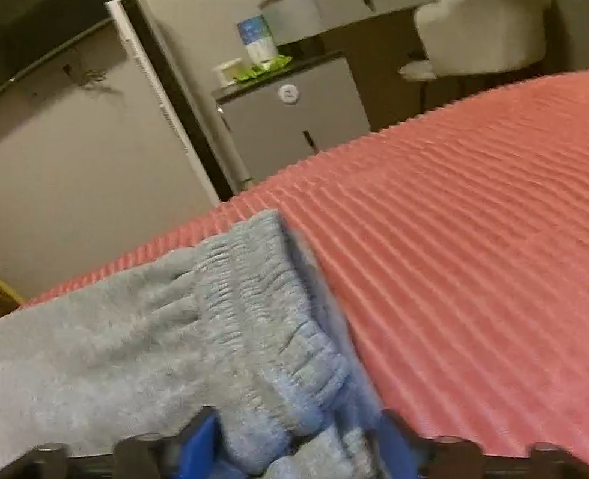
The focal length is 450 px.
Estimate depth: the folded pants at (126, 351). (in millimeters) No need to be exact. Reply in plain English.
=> Its depth is about 217mm.
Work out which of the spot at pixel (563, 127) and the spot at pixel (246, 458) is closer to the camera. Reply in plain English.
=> The spot at pixel (246, 458) sits closer.
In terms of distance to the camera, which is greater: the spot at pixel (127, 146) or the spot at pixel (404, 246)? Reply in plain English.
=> It's the spot at pixel (127, 146).
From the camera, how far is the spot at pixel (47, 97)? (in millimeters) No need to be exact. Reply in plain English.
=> It's roughly 1526mm from the lens.
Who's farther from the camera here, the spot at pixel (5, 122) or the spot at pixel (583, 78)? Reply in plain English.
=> The spot at pixel (5, 122) is further.
